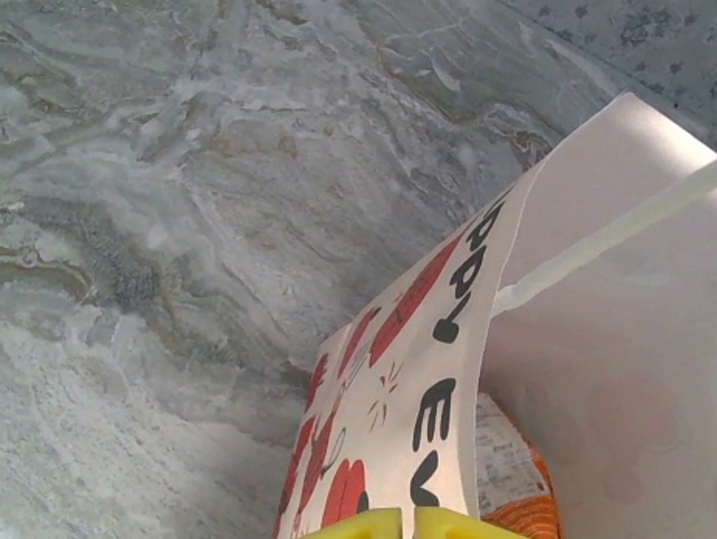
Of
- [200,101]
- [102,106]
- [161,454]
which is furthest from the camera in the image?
[200,101]

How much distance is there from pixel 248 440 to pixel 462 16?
1.289 feet

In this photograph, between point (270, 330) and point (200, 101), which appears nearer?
point (270, 330)

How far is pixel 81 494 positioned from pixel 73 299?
102mm

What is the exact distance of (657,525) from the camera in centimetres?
26.7

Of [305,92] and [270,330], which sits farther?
[305,92]

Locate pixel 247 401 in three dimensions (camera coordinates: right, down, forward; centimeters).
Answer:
(-6.3, 7.6, 34.7)

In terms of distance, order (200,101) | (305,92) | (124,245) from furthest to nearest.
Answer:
1. (305,92)
2. (200,101)
3. (124,245)

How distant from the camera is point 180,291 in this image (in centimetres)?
35.7

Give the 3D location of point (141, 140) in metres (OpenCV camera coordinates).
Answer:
(-0.131, -0.078, 0.383)

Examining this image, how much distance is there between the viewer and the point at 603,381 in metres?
0.287

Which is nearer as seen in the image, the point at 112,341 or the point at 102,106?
the point at 112,341

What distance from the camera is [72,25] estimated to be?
0.394 m

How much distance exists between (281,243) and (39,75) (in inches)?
6.72

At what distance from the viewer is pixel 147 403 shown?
0.328m

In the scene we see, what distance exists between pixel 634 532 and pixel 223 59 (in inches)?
14.91

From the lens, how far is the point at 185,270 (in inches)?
14.27

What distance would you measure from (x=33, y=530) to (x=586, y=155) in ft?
0.974

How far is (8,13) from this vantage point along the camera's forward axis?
38.2 cm

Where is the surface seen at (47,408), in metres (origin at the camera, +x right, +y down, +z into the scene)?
(-0.157, 0.070, 0.312)

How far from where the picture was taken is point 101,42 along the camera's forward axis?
15.65 inches

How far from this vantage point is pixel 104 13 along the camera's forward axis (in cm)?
40.5
